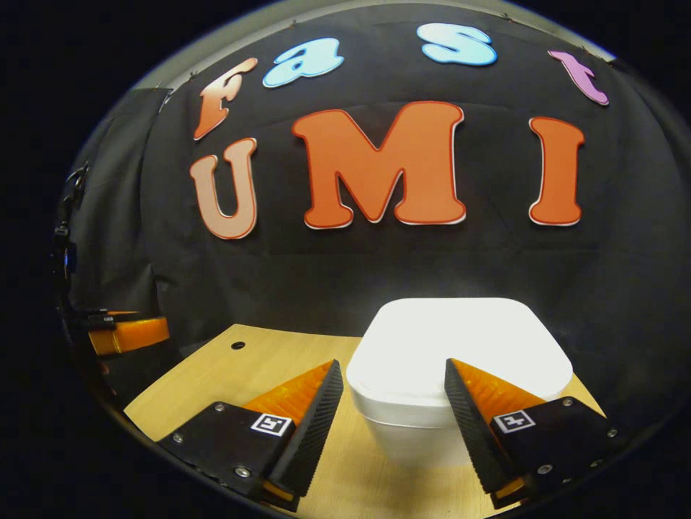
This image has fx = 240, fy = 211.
Query: The spot at (543, 336) — depth? Reply in plain English.
Result: 16.5 cm.
Query: Along the viewing direction, how far away is the spot at (376, 432)? Reply in plain English.
Result: That's 16.2 cm.
Query: what is distance of the spot at (350, 195) to the camera
Reply in plain English.
Result: It's 45.7 cm away.
Query: Next, the distance between the spot at (543, 336) and the spot at (350, 195). Reply in plain English.
Result: It's about 43.0 cm.
Query: Looking at this photo, what's the depth of the spot at (488, 281)? Reply in plain English.
Result: 45.9 cm from the camera.
Query: How far is the spot at (360, 295) from me, looking through this camera? Reply in plain English.
Result: About 56.6 cm.
